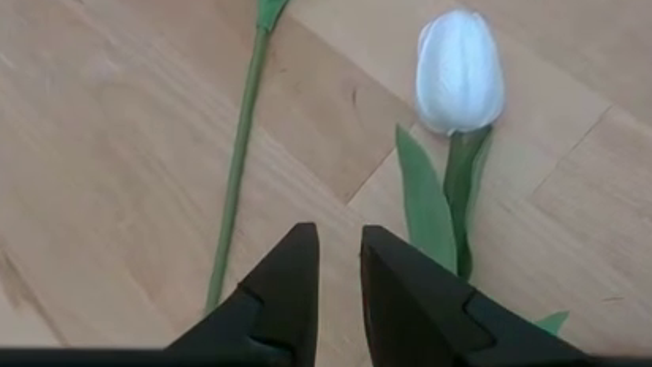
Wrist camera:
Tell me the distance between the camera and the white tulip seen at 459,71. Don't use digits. eighteen centimetres
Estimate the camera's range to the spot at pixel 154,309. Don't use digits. twenty-three centimetres
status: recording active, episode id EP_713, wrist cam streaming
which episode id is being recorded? EP_713
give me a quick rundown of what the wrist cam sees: A white tulip with green leaves lies on a light wood surface, right of centre. To its left is a long green stem whose top runs out of frame. Black gripper fingers come in from the bottom edge.
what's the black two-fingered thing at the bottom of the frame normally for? Gripping and picking up objects
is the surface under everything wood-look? Yes, light wood grain
